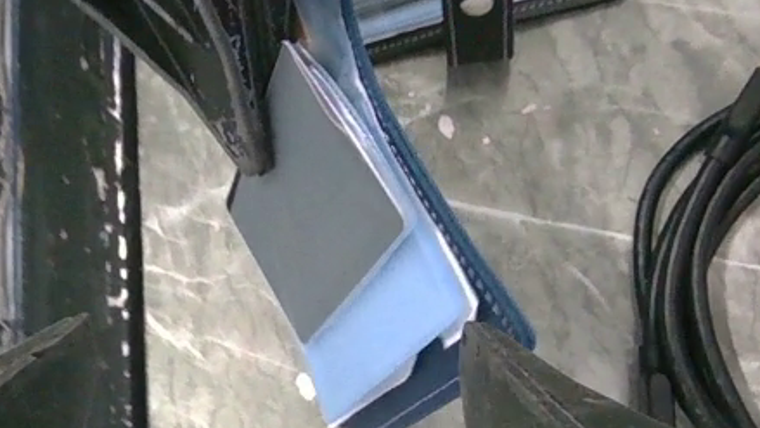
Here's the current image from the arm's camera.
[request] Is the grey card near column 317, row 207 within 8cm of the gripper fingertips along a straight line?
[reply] yep
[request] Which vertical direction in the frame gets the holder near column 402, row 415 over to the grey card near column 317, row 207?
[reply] up
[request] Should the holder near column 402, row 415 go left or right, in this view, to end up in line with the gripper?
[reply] left
